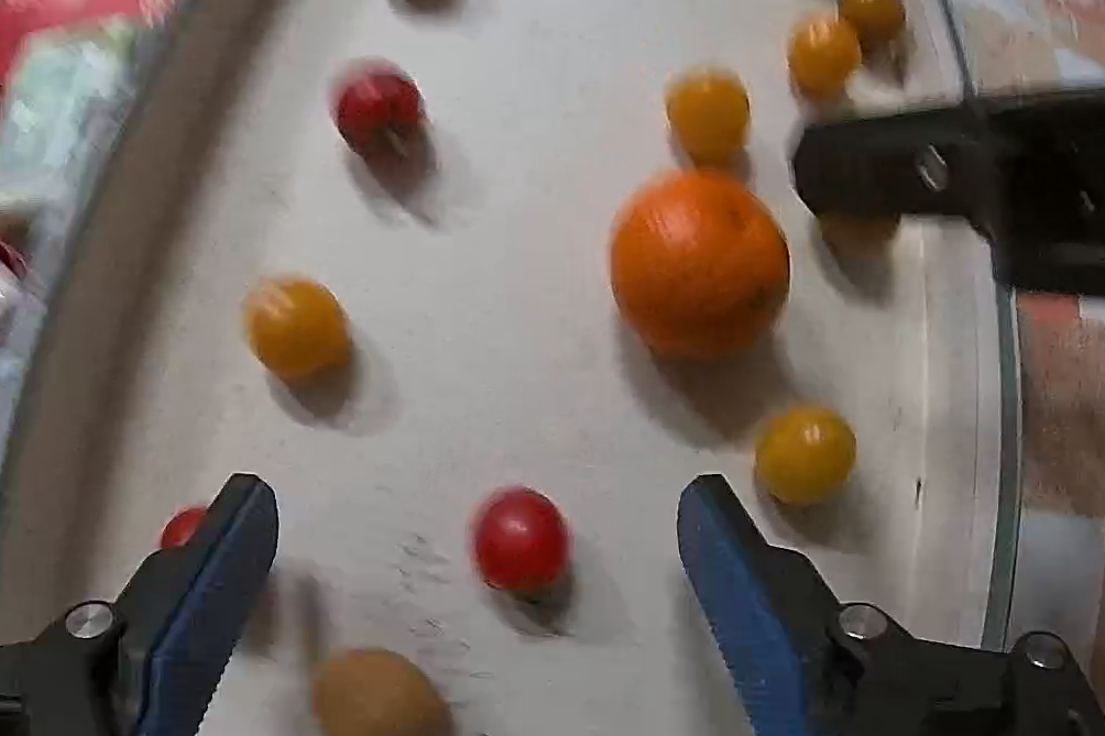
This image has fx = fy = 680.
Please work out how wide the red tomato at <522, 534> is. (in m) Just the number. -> 0.018
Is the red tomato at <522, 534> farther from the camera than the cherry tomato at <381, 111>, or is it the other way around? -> cherry tomato
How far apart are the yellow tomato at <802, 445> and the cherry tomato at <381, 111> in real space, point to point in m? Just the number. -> 0.116
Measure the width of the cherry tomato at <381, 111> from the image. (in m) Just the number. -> 0.020
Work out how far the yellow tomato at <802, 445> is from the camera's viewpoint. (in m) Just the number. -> 0.124
